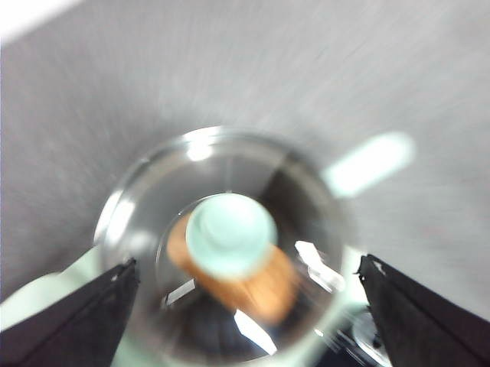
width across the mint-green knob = 4.8 centimeters
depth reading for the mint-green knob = 17.4 centimeters
